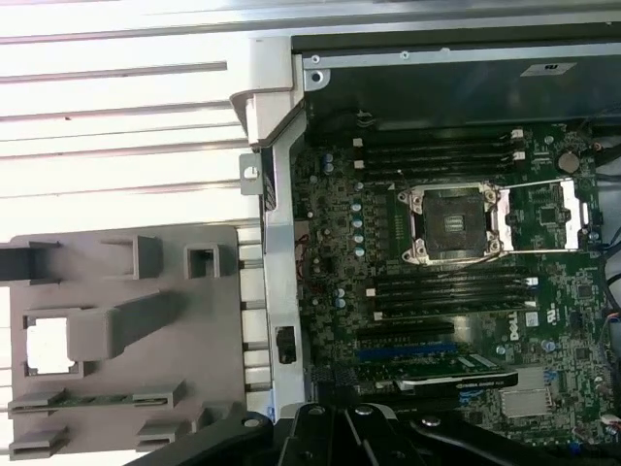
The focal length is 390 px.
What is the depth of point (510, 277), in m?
0.36
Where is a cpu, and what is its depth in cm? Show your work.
Position in the image: (51, 344)
Edge pixels: (47, 319), (51, 373)
Size in pixels = sqrt((51 - 47)**2 + (373 - 319)**2) = 54 px
Actual size ~ 4.9 cm
Distance = focal length * actual size / size in pixels = 390 * 4.9 / 54 = 35.4 cm
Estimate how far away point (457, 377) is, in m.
0.29
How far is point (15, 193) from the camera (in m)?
0.37
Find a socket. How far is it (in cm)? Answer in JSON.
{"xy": [455, 221], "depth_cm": 35.9}
